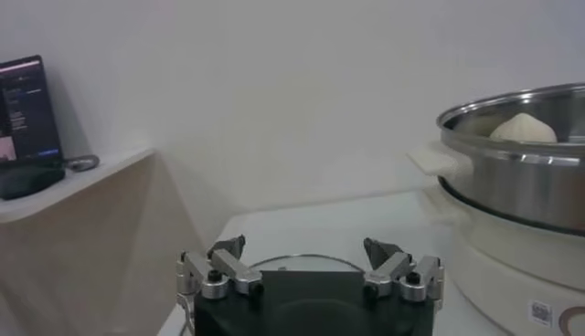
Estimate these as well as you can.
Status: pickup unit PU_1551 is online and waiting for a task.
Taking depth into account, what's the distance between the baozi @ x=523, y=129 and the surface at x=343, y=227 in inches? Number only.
13.5
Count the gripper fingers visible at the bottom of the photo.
There are two gripper fingers.
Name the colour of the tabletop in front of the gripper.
White
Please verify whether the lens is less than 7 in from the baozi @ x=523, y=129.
nope
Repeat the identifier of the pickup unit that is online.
PU_1551
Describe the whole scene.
A dark gripper with two metal-jointed fingers reaches over a white table against a plain pale wall. A metal pot on a cream base stands on the right with a pale bun inside, and a shelf on the left holds a dark screen.
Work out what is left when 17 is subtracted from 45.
28
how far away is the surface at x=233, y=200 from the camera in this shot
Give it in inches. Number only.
30.7
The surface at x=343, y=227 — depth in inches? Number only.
24.0
